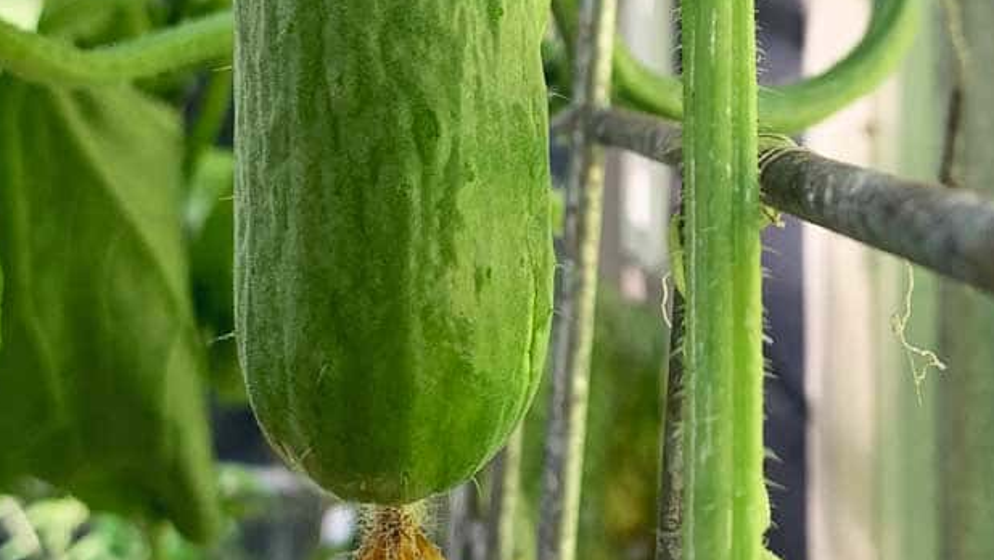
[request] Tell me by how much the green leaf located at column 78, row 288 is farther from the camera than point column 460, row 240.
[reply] ~185 mm
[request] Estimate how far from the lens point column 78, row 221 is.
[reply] ~476 mm
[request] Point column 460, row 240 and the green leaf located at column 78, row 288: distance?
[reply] ~206 mm
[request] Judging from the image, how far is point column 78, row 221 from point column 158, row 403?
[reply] ~37 mm
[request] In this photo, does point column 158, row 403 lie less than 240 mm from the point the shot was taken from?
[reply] no
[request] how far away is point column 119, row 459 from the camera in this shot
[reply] ~478 mm
